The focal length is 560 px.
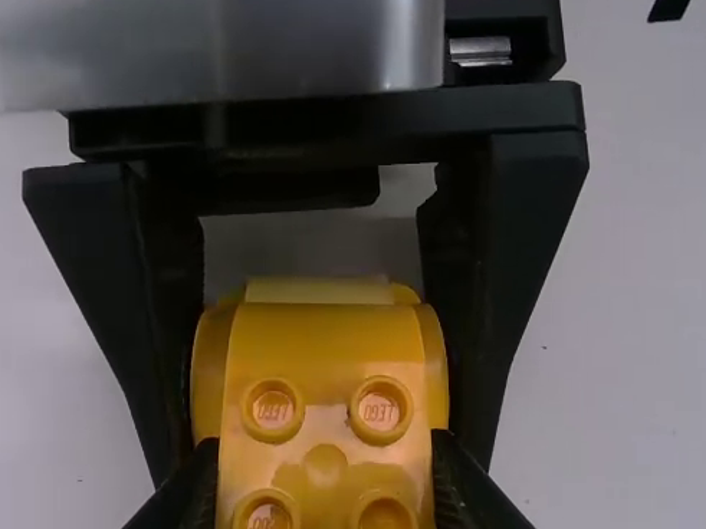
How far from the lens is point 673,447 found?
0.148m

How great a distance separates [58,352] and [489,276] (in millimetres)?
115

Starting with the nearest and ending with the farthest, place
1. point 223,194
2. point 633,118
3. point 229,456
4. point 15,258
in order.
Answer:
1. point 229,456
2. point 223,194
3. point 15,258
4. point 633,118

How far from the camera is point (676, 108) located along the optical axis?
0.671 ft

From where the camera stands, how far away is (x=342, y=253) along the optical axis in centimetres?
16.8

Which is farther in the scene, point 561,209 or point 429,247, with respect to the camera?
point 429,247

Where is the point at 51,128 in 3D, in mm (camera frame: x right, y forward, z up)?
(-102, 182, 46)

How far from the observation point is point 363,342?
94 mm

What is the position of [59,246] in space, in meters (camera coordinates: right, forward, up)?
(-0.051, 0.094, 0.003)

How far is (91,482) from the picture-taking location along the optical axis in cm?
13.3

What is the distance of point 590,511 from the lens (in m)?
0.139

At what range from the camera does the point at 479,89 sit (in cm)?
9.8

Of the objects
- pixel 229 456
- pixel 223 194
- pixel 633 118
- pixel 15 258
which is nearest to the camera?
pixel 229 456

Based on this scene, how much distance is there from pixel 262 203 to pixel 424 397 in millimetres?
71

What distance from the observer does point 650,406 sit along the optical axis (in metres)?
0.152

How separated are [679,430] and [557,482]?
0.121ft

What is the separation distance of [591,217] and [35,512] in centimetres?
17.5

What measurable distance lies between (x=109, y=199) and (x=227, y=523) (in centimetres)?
5.5

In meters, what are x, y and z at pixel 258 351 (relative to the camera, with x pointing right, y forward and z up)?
(-0.016, 0.092, -0.014)

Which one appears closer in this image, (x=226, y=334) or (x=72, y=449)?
(x=226, y=334)

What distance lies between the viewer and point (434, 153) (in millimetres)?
107

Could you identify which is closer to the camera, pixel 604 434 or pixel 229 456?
pixel 229 456

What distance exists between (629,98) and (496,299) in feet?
0.455
